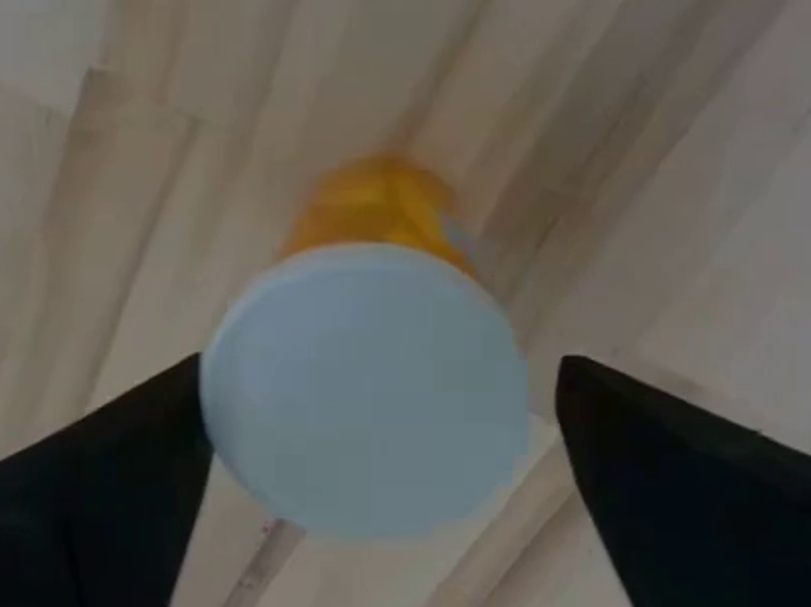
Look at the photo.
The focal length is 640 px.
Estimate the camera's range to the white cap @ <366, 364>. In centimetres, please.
About 8.2 cm.
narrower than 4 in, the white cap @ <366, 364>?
Yes.
